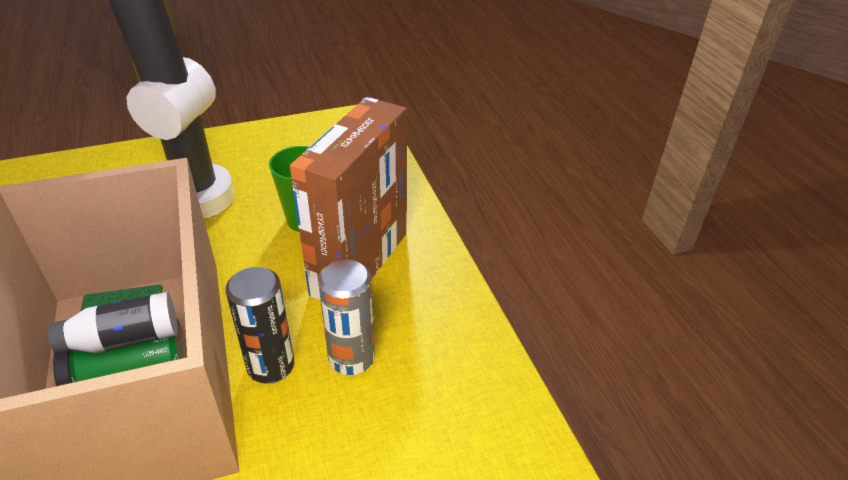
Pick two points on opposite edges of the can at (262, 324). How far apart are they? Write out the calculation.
Real size ≈ 5.0 cm
Opposite edges: (236, 331), (286, 319)
Size in the image = √((286 − 236)² + (331 − 319)²) = 51 px
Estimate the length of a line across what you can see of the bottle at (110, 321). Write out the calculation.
Real size ≈ 4.2 cm
Opposite edges: (107, 304), (116, 348)
Size in the image = √((116 − 107)² + (348 − 304)²) = 45 px
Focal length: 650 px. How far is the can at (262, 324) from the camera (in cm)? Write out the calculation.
Distance from the camera = focal length × real size ÷ size in the image = 650 × 5.0 ÷ 51 = 63.7 cm
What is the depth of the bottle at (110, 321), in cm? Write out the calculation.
Distance from the camera = focal length × real size ÷ size in the image = 650 × 4.2 ÷ 45 = 60.7 cm
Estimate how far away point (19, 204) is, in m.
0.693
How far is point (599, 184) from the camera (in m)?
2.288
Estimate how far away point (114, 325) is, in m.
0.607
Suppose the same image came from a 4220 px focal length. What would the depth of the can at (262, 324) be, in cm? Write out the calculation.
Distance from the camera = focal length × real size ÷ size in the image = 4220 × 5.0 ÷ 51 = 413.7 cm
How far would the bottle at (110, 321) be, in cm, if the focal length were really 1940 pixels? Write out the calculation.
Distance from the camera = focal length × real size ÷ size in the image = 1940 × 4.2 ÷ 45 = 181.1 cm
